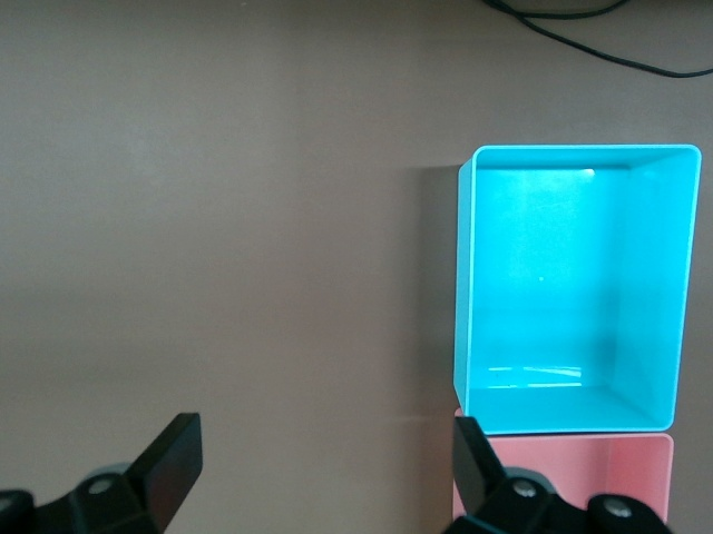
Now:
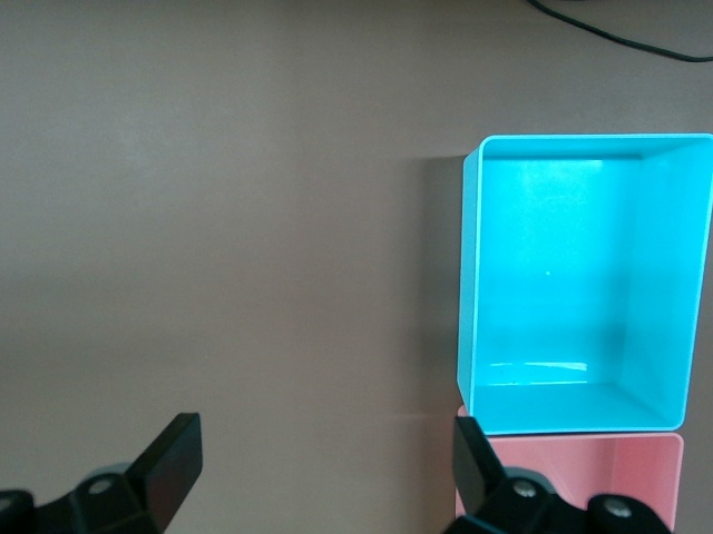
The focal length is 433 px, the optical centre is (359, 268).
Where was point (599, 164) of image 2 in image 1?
[590, 173]
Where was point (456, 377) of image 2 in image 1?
[452, 380]
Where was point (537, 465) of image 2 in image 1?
[534, 465]
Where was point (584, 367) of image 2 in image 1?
[578, 371]
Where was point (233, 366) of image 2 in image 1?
[235, 369]
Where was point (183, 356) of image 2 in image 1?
[186, 359]
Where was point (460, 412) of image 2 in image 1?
[457, 413]
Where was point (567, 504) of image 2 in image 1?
on the gripper
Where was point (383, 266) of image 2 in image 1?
[382, 272]
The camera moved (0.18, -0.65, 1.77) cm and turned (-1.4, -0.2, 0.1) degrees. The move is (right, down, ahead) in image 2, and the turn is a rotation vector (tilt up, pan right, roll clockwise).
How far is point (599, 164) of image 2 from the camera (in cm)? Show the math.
Match in image 1: (590, 173)
Lens distortion: small
With the camera's turn undone = (590, 173) rotated by (1.4, 0.2, -0.1) degrees = (593, 161)
Parallax in x = 593 - 599 = -6 px, too small to triangulate
Depth by eye ≈ 52.0 cm
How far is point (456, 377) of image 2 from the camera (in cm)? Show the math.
Match in image 1: (452, 380)
Lens distortion: small
With the camera's turn undone = (452, 380) rotated by (1.4, 0.2, -0.1) degrees = (453, 369)
Parallax in y = 369 - 377 = -8 px, too small to triangulate
Depth by eye ≈ 56.6 cm
